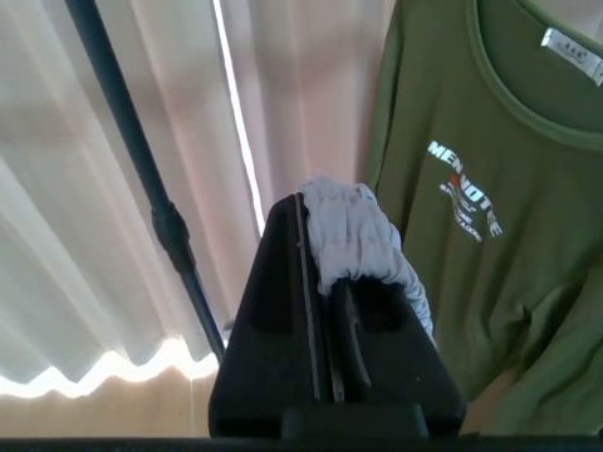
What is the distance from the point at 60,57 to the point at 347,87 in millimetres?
371

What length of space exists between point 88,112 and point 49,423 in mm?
877

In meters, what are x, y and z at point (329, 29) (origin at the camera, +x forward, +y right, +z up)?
(0.521, 0.035, 0.250)

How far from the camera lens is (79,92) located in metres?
0.51

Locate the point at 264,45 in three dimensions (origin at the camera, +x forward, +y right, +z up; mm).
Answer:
(520, -48, 231)

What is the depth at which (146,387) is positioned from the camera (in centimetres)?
104.9

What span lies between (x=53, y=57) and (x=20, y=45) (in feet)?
0.11

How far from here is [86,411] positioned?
3.327 feet

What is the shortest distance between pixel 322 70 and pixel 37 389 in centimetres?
109.3

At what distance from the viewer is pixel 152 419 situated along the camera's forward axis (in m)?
0.99

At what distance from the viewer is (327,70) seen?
56.2cm

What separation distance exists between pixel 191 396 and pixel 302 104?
2.637 feet

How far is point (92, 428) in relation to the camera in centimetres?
98.4

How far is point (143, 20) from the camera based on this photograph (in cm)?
46.3

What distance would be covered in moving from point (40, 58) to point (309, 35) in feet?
1.08

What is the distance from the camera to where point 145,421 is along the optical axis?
992mm

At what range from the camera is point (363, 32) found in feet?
1.75

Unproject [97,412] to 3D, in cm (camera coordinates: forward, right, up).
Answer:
(101.1, -52.0, -47.5)
